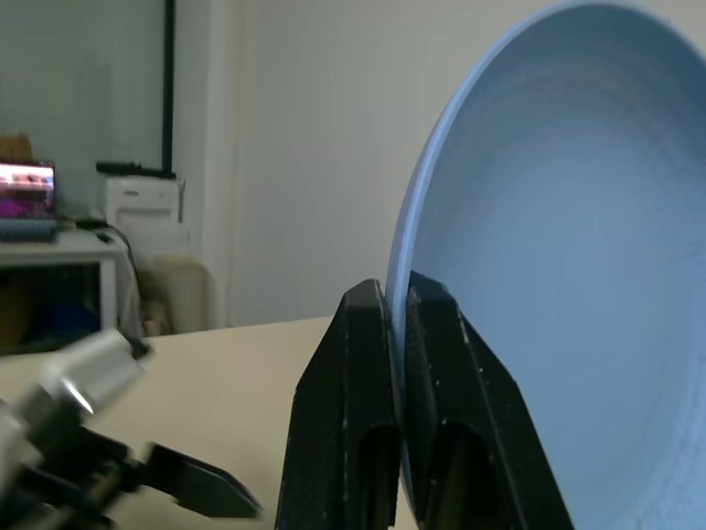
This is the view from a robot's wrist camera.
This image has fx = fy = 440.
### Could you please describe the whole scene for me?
A black two-fingered gripper is holding a light blue, round dish by its rim above a pale tabletop. Part of another robotic gripper shows at the lower left. Behind them are a plain pale wall and a white table with some electronic equipment.

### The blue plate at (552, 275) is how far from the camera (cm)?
13.3 cm.

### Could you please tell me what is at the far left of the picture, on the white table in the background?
It looks like a laptop with its screen lit up.

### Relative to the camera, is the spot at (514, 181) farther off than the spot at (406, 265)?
Yes.

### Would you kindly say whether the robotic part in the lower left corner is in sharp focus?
No, it looks rather blurry.

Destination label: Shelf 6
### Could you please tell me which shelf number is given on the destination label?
The label gives shelf 6.

